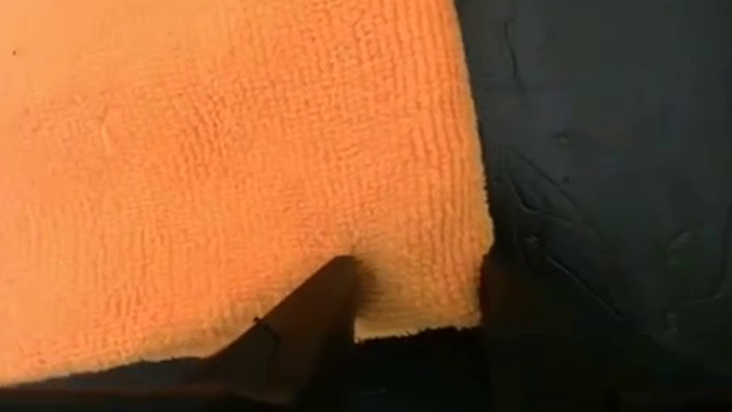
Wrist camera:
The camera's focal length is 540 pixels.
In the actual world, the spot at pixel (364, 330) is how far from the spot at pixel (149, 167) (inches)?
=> Straight line: 2.4 in.
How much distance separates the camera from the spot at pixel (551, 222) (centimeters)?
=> 11.5 cm.
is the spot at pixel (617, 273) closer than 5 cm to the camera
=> Nope.
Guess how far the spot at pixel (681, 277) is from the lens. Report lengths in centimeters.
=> 11.0 cm.
